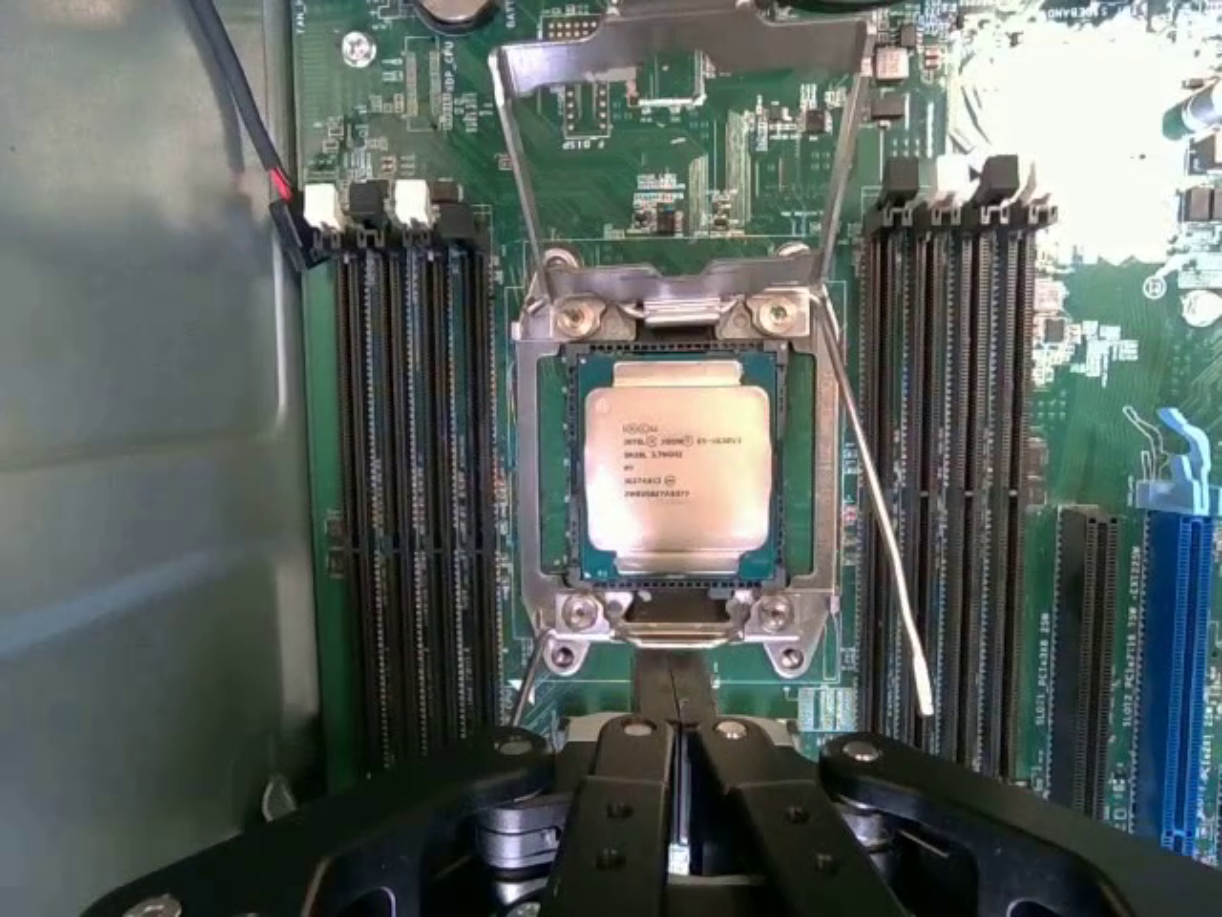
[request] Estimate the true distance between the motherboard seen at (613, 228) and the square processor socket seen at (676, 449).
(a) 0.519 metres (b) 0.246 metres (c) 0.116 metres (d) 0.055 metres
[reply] d
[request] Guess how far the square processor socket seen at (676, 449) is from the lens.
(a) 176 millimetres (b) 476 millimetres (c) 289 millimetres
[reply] a
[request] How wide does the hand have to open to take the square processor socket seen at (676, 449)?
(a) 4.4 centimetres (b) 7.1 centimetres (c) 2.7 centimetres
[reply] a
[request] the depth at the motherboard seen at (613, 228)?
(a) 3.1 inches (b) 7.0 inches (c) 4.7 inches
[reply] b
